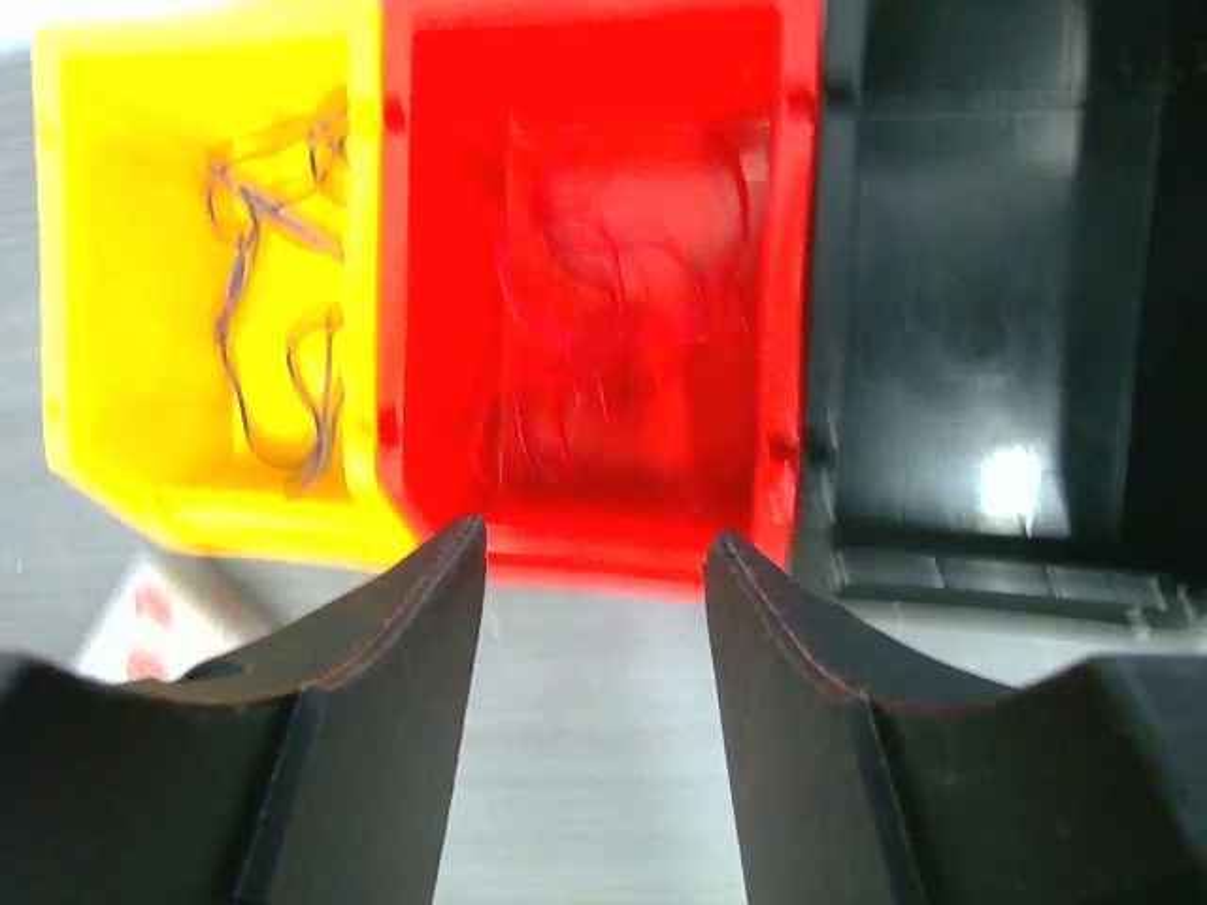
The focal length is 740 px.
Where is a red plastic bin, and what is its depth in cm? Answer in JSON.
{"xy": [596, 174], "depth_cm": 27.3}
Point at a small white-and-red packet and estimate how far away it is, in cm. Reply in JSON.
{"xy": [174, 613], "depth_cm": 29.9}
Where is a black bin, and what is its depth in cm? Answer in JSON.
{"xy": [1008, 344], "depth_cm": 25.0}
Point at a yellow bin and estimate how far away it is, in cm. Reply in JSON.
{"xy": [136, 102], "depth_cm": 25.0}
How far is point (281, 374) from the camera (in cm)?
30.5
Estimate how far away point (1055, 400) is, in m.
0.248
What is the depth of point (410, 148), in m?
0.208
